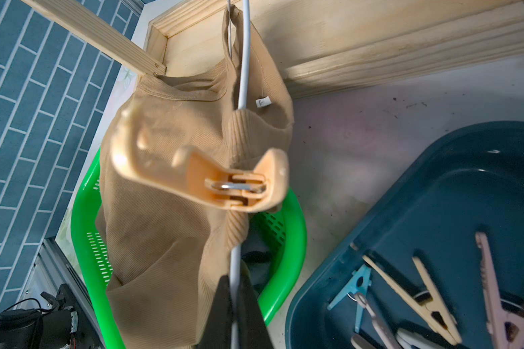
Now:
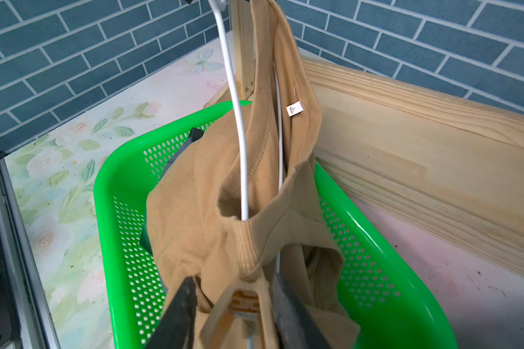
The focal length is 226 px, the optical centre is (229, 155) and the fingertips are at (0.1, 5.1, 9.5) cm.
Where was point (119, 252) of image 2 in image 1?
[96, 269]
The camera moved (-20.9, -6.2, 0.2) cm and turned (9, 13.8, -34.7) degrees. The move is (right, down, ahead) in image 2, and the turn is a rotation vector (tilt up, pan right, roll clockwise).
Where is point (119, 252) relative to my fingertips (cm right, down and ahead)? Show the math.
Same point in image 1: (96, 269)
Lens distortion: small
Corrected for the turn = (96, 269) rotated by (-9, -13.8, 34.7) degrees = (-77, 198)
Disparity in x = -77 - 119 = -196 px
Pixels from centre = -77 - 229 = -306 px
Depth = (focal length · move right - pixels from centre · move ahead) / disparity = (226 · (-20.9) - (-306) · 0.2) / (-196) = (-4723.4 - (-61.2)) / (-196) = -4662.2 / (-196) = 23.8 cm
Right of the camera ≈ -11.6 cm
Down from the camera ≈ 9.6 cm
From the fingertips = (right, down, depth) - fingertips = (-11.6, 9.6, 23.8) - (0.1, 5.1, 9.5) = (-11.7, 4.5, 14.3) cm
Is that point where the fingertips would close? no
